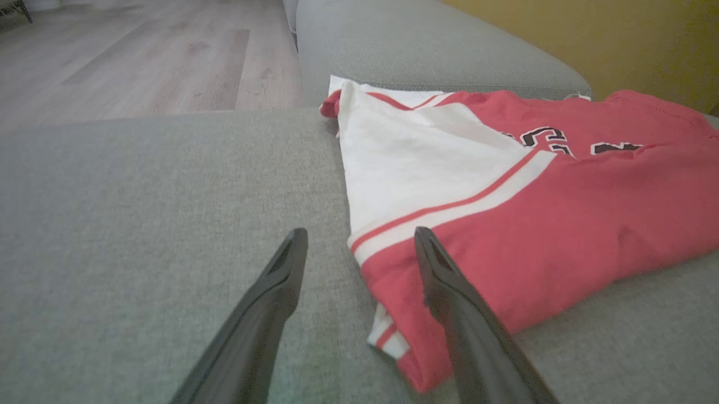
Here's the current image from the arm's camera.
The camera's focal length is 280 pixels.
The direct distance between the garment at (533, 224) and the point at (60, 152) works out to 31.0cm.
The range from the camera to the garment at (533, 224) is 13.3cm.
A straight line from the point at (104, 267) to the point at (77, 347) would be 3.6cm long.
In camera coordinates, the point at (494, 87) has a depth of 46.4cm.
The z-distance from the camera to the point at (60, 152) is 18.7cm.
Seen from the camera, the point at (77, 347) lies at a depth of 9.5cm.
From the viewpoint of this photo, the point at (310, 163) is 18.3cm away.
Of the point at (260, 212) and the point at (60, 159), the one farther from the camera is the point at (60, 159).
